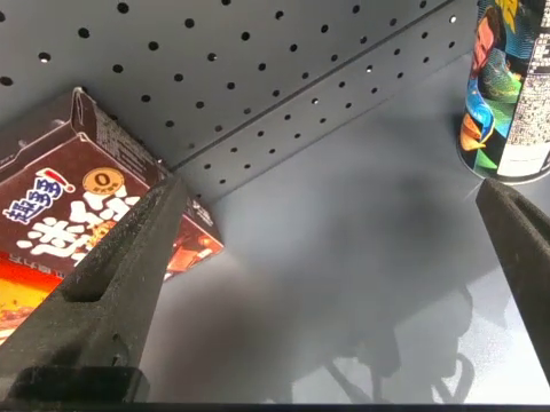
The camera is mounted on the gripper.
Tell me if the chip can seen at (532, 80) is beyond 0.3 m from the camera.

No

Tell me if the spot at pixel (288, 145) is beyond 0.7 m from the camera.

No

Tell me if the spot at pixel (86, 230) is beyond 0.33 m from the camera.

No

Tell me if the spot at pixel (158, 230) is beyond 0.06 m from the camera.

Yes

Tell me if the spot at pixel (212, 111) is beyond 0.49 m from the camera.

No

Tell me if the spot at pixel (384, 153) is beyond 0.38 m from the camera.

No

